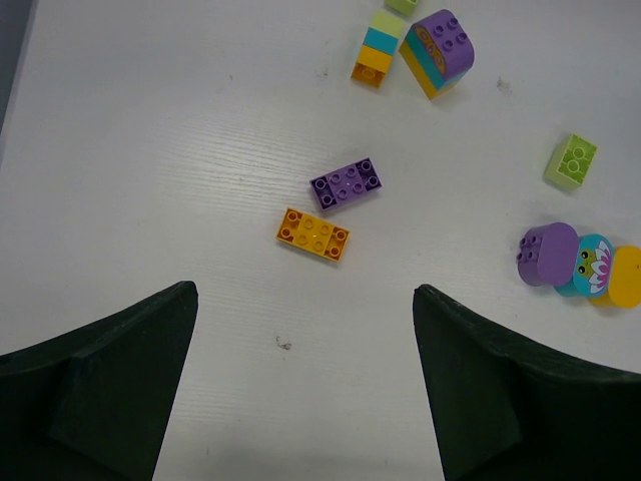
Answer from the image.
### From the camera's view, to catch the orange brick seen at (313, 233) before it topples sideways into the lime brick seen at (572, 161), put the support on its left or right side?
Right

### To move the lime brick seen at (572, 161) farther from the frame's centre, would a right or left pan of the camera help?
Left

